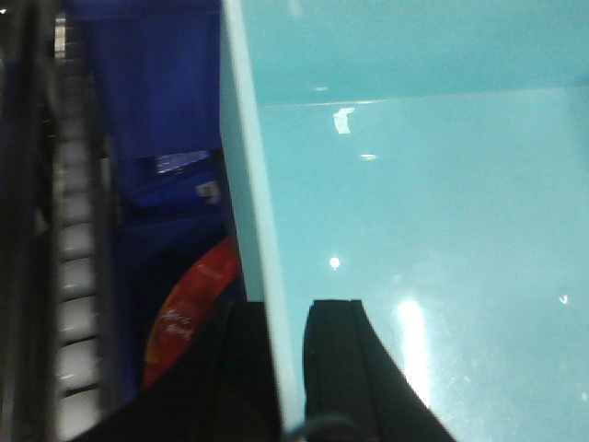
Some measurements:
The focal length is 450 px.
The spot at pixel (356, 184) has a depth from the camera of 23.3 centimetres.
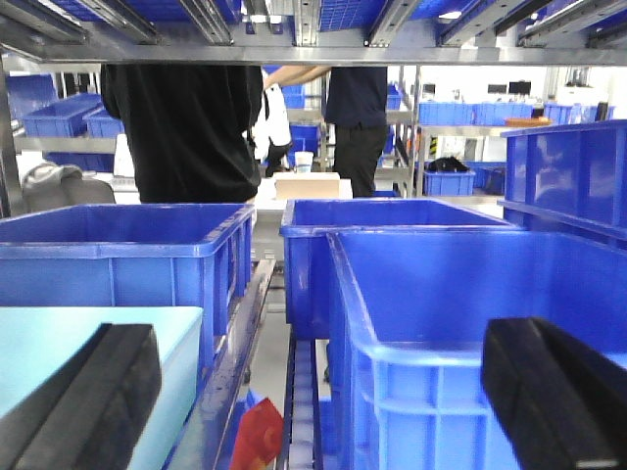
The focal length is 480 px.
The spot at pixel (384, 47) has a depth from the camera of 96.4 centimetres.
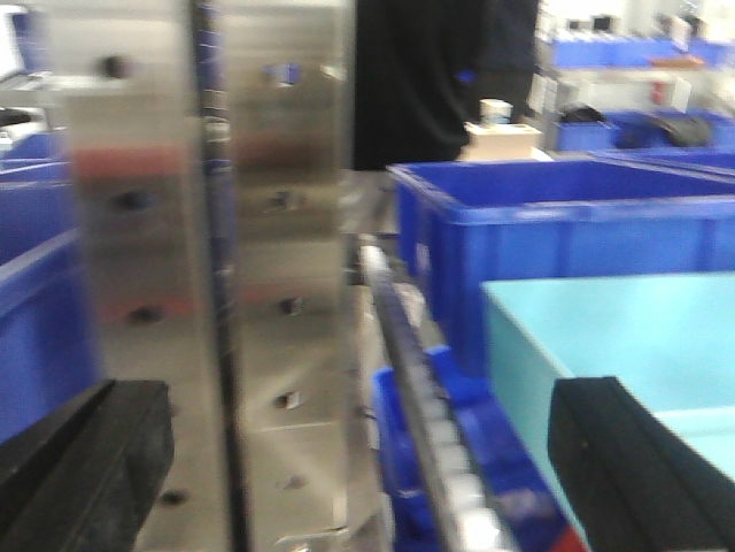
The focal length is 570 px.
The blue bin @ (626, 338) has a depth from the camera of 52.6 centimetres.
